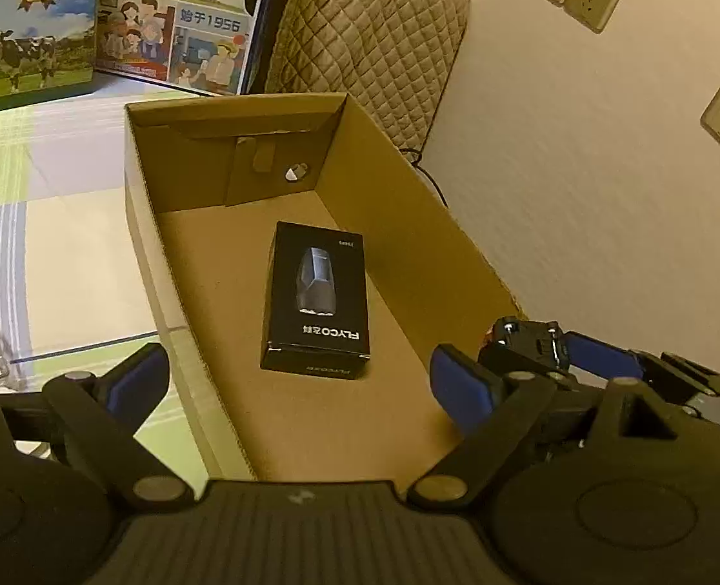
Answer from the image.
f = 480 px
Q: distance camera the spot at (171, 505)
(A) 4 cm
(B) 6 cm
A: (B) 6 cm
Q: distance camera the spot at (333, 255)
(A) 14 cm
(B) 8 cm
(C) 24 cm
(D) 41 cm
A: (D) 41 cm
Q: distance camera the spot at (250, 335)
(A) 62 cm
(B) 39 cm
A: (B) 39 cm
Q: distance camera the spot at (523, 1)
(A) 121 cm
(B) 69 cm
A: (B) 69 cm
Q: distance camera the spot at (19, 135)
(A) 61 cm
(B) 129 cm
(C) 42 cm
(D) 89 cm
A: (C) 42 cm
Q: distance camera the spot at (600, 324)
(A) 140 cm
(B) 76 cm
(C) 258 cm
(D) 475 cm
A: (B) 76 cm
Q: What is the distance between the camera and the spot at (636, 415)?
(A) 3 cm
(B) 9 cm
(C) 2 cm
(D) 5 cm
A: (B) 9 cm
